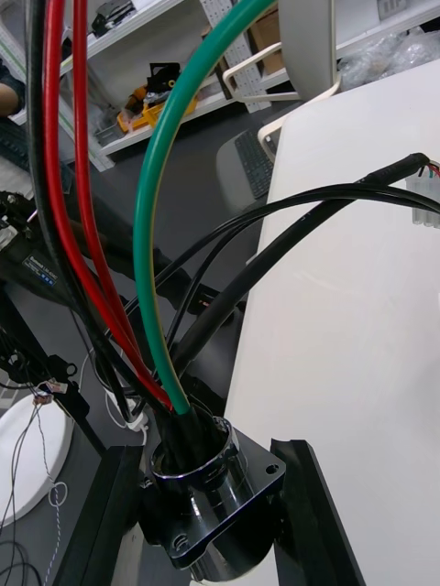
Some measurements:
The scene depth at the spot at pixel (402, 104) is 66.5cm.
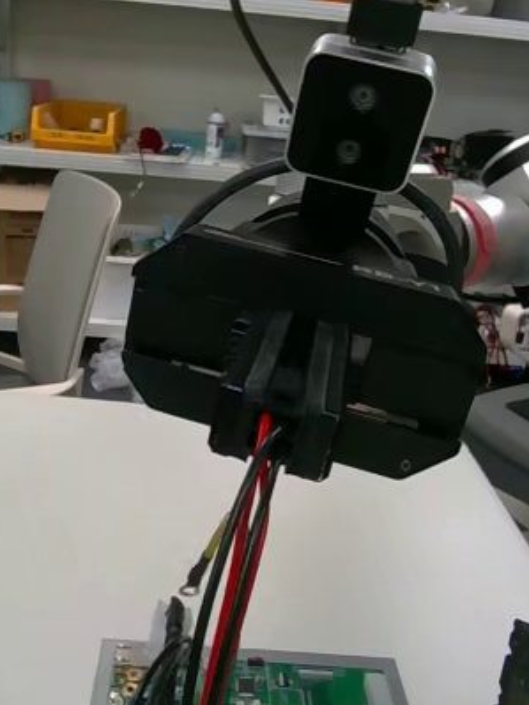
The scene depth at the spot at pixel (259, 108) is 290.1cm.
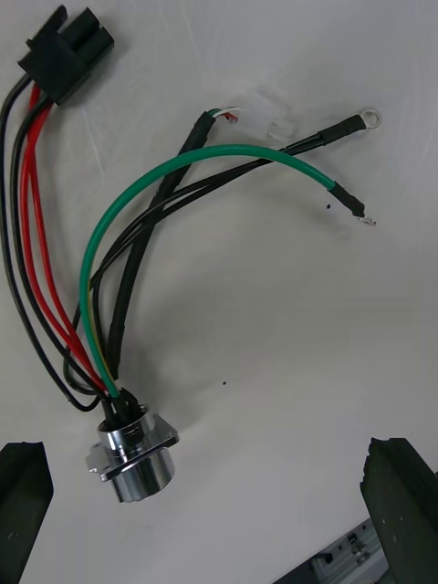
The scene depth at the spot at pixel (149, 241) is 12.6cm.
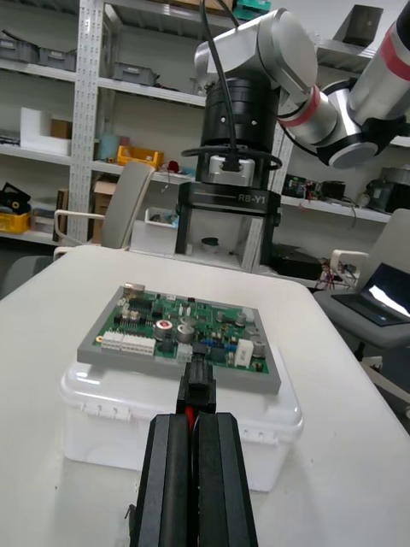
The scene depth at the spot at pixel (120, 239) is 125.2cm.
